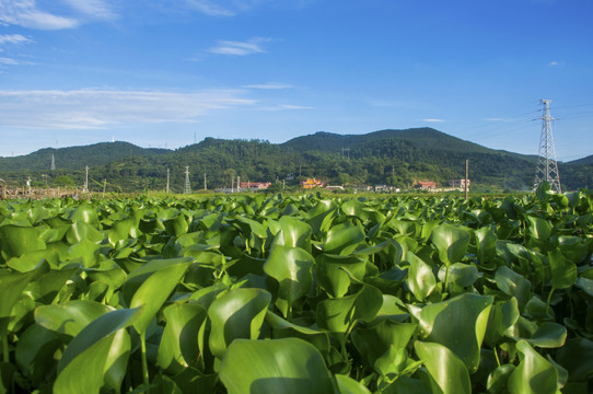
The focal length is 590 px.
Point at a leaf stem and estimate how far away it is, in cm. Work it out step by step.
Location: (144, 360)
Endpoints: (142, 334), (146, 384)
Span in pixels = sqrt((146 - 142)^2 + (384 - 334)^2) = 50 px
Real span ≈ 7.1 cm
Depth = focal length * real span / span in pixels = 590 * 7.1 / 50 = 83.8 cm
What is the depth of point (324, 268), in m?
1.067
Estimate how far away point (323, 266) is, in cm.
106.7
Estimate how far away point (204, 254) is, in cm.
122.8
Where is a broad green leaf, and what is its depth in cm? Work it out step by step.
Location: (456, 325)
Endpoints: (409, 305), (483, 336)
Span in pixels = sqrt((483 - 409)^2 + (336 - 305)^2) = 80 px
Real span ≈ 11.7 cm
Depth = focal length * real span / span in pixels = 590 * 11.7 / 80 = 86.3 cm
